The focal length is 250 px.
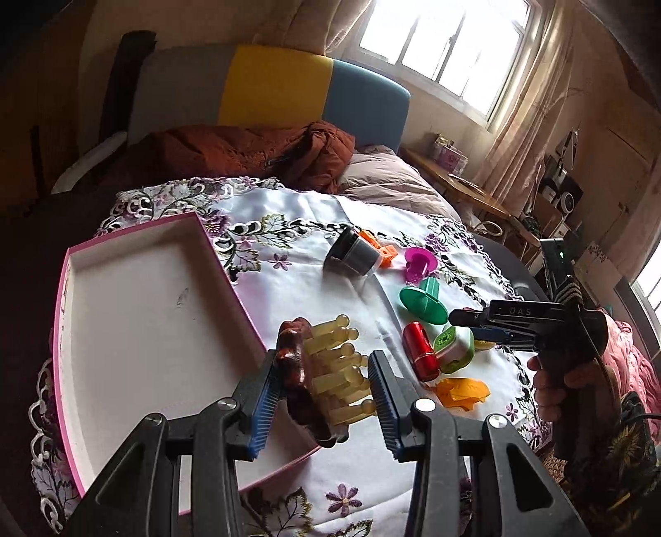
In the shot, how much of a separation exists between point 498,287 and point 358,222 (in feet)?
1.118

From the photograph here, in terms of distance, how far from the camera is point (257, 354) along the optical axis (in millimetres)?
201

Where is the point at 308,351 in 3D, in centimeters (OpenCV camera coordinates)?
(-0.8, 2.8, 11.2)

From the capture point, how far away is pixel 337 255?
321mm

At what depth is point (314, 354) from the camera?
0.369ft

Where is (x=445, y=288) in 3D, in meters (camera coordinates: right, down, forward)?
(0.204, 0.000, 0.399)

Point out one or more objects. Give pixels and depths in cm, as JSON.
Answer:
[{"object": "pink-rimmed tray", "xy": [172, 330], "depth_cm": 20.2}, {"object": "brown massage brush", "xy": [304, 380], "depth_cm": 9.7}]

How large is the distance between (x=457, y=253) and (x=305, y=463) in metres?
0.501

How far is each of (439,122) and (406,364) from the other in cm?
151.1

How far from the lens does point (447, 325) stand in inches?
12.40

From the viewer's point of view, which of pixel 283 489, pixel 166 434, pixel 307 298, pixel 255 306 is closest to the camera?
pixel 166 434

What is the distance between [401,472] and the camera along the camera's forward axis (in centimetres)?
17.0

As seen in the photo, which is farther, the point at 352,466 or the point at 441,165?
the point at 441,165

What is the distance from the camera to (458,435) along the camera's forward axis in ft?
0.208

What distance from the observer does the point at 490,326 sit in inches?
8.11

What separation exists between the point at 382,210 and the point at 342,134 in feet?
1.275

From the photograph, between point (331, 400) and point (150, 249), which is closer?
point (331, 400)

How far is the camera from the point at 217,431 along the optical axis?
0.062m
